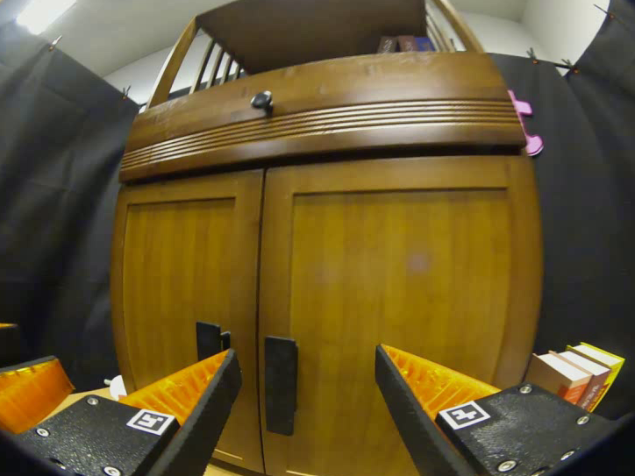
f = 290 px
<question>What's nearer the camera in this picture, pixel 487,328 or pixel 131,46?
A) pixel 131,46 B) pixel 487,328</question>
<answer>B)</answer>
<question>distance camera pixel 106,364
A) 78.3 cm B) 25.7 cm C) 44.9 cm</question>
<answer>A)</answer>
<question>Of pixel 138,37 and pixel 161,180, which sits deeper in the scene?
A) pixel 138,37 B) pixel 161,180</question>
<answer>A)</answer>
